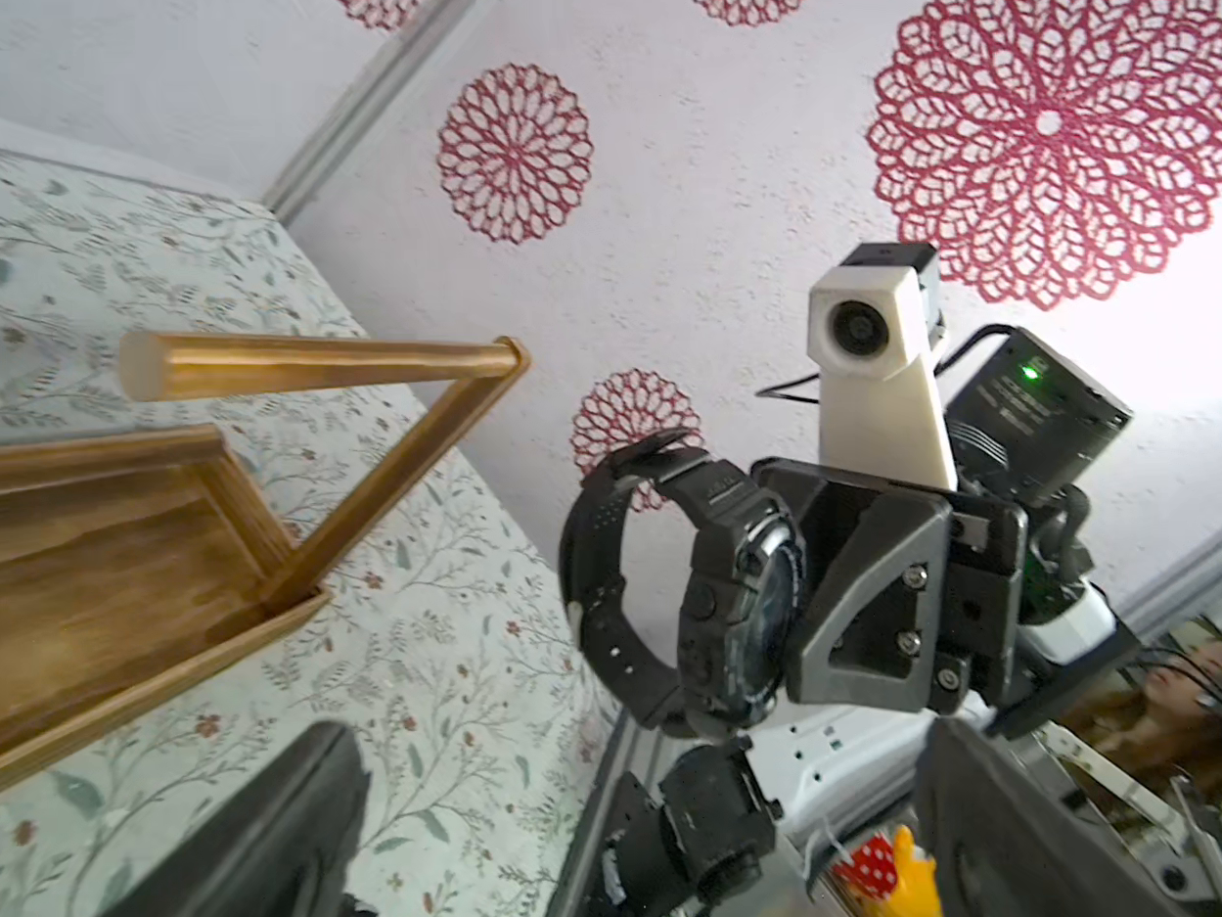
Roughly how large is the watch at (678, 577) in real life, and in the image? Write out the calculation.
Real span ≈ 7.9 cm
Opposite edges: (643, 725), (708, 453)
Span in pixels = √((708 − 643)² + (725 − 453)²) = 280 px
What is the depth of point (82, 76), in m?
0.555
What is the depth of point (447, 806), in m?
0.450
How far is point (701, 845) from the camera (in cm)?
49.2
